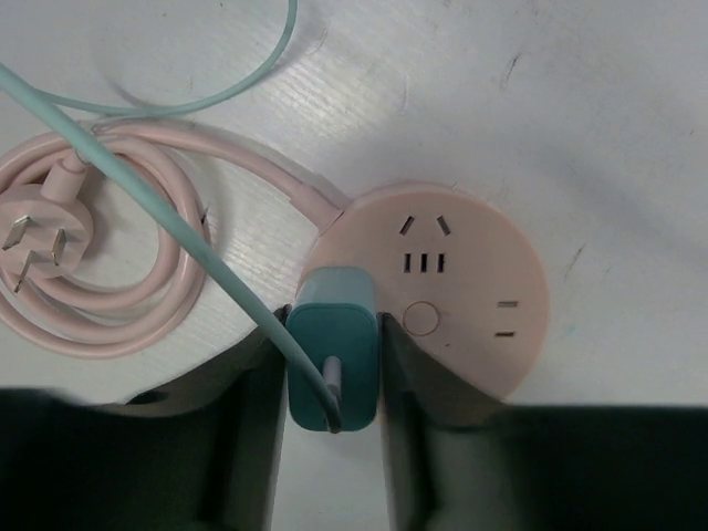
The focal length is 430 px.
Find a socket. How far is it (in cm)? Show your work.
Location: (456, 271)
Endpoints: (346, 210), (544, 335)
Apparent size = √((544 − 346)² + (335 − 210)²) = 234 px
Real size ≈ 9.2 cm
Depth = focal length × real size / apparent size = 430 × 9.2 / 234 = 16.9 cm
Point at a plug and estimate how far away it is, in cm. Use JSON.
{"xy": [45, 224], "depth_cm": 17.7}
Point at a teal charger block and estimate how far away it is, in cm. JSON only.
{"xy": [333, 321], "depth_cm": 12.0}
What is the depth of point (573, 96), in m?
0.168
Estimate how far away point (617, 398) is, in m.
0.204
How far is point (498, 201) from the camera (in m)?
0.180
